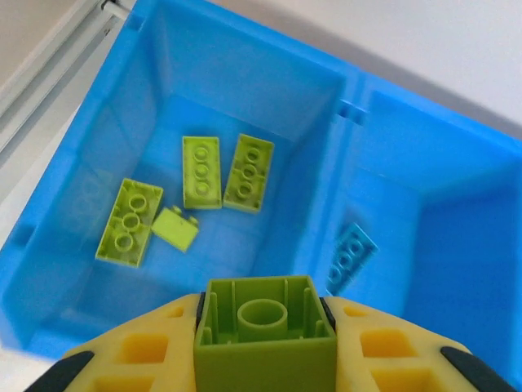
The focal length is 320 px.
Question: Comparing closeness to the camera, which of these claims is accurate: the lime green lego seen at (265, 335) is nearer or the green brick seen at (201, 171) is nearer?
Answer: The lime green lego is nearer.

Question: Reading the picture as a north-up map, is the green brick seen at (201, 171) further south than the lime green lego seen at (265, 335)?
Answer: No.

